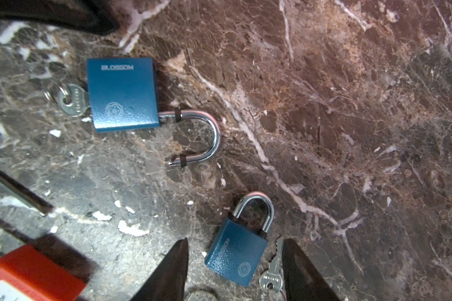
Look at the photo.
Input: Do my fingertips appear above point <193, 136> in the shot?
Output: no
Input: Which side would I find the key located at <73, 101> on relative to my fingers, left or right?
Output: left
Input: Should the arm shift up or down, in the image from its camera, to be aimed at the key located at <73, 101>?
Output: up
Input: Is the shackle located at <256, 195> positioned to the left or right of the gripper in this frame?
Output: right
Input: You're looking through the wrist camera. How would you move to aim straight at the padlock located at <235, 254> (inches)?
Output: 0.1 right, 1.5 down
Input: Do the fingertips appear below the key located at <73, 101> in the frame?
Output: yes
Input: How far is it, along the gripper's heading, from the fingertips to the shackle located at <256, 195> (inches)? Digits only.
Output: 1.9
